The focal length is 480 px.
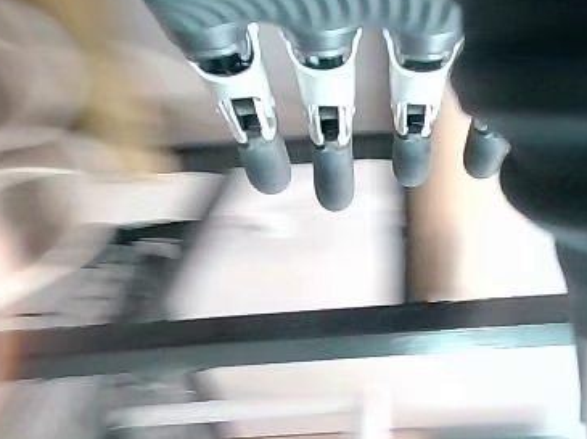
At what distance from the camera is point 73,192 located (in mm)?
433

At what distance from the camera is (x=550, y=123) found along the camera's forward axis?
62mm

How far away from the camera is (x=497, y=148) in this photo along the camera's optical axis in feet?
0.579

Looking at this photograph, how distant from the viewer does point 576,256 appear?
0.083 m

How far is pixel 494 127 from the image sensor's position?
2.92 inches

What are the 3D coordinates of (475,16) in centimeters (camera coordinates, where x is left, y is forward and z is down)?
(-2.4, 6.2, -2.6)

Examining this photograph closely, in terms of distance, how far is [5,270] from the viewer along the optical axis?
37.5 centimetres

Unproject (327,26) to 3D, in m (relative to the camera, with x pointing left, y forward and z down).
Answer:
(-0.006, 0.076, -0.029)

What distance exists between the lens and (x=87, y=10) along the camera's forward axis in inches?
16.66

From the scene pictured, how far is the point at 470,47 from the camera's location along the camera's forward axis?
0.066 metres

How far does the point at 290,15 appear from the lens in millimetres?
74

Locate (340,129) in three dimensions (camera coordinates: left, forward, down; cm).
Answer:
(-1.7, 17.1, -3.1)
